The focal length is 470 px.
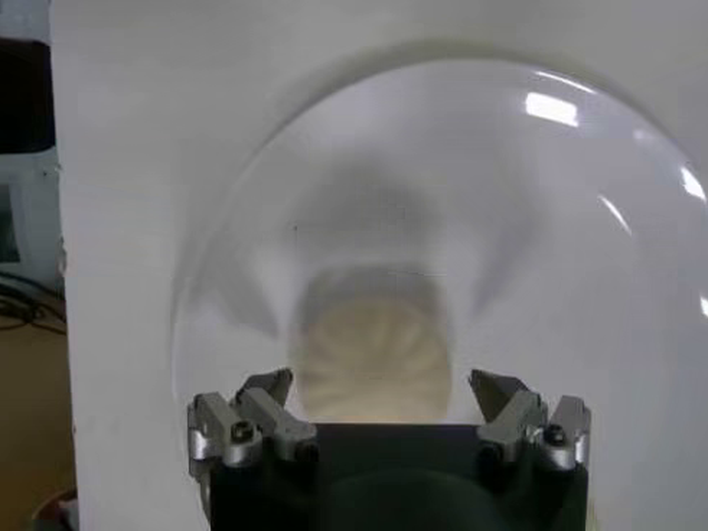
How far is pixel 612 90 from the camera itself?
27.6 centimetres

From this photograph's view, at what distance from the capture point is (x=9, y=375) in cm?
91.6

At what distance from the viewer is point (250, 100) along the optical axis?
0.857ft

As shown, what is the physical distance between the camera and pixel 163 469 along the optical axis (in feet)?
0.837

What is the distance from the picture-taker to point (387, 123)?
246mm

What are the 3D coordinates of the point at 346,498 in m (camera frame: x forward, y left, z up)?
(0.128, 0.002, -0.063)

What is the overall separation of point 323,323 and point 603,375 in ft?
0.544

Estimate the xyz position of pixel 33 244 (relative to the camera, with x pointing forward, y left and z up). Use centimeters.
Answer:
(73.3, 49.7, 3.2)

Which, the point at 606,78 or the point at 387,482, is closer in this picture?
the point at 387,482

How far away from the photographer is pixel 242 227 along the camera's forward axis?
0.243m

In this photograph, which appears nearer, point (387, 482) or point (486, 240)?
point (387, 482)

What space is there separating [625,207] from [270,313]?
209 millimetres

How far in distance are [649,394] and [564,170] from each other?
0.141 metres

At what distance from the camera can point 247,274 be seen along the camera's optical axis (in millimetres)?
247

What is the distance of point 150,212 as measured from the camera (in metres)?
0.257

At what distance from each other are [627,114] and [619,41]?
57 mm

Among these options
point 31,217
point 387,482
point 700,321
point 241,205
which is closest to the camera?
point 387,482
